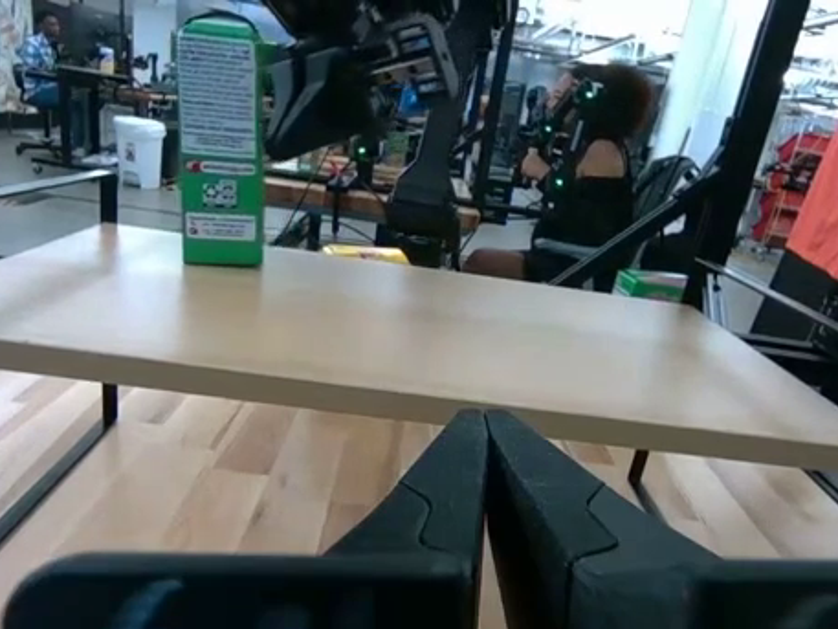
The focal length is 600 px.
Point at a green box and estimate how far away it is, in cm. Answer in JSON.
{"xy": [217, 48], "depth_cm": 29.3}
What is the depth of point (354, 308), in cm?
30.0
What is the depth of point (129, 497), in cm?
36.4
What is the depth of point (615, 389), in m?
0.254
